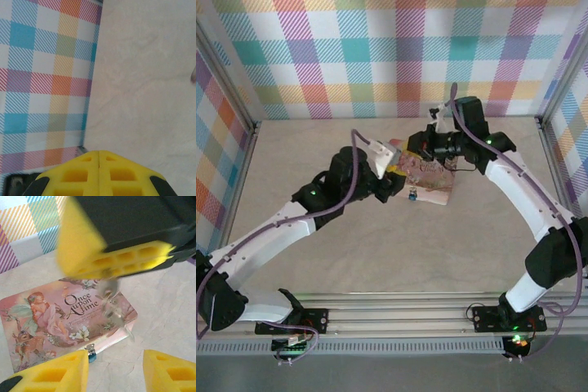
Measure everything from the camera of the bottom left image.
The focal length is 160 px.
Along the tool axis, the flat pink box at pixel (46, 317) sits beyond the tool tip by 8.1 inches.
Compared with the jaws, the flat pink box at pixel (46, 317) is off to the left.
